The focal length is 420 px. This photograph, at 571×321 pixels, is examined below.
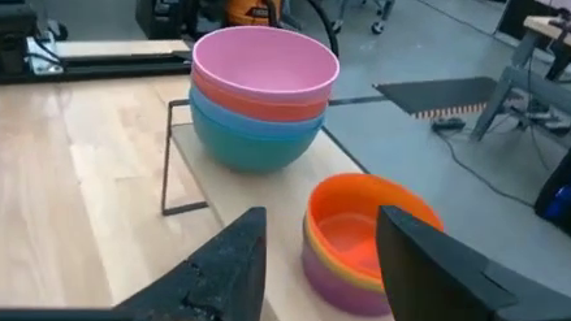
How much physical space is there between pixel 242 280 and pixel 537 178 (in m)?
2.90

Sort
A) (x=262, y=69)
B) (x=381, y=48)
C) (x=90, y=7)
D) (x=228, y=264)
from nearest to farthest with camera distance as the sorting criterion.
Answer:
(x=228, y=264) < (x=262, y=69) < (x=90, y=7) < (x=381, y=48)

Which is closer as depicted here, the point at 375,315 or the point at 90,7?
the point at 375,315

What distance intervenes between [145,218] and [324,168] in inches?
10.19

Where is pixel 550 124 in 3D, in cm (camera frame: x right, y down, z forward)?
(164.5, -22.7, 261.1)

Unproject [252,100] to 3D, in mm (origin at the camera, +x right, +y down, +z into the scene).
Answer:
(-29, -53, 374)

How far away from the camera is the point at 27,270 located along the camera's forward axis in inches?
18.69

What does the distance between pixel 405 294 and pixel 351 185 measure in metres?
0.30

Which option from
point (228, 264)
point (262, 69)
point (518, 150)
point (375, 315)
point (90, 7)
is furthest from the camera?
point (90, 7)

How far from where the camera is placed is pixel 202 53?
438 mm

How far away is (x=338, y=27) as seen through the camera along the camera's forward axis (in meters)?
3.82

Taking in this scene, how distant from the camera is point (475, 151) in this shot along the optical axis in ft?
8.71

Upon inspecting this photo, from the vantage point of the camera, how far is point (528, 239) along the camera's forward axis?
2.06 meters

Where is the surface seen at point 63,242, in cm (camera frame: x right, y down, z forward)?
(-27.5, 10.1, 51.5)

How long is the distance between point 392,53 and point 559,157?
5.380ft

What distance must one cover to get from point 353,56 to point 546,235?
6.569 ft

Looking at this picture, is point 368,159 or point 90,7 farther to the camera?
point 90,7

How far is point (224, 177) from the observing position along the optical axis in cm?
45.3

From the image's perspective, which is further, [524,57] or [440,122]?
[440,122]

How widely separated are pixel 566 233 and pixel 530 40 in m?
1.10

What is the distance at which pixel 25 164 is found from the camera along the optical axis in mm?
602

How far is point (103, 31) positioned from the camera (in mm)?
2849

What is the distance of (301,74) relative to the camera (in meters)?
0.48
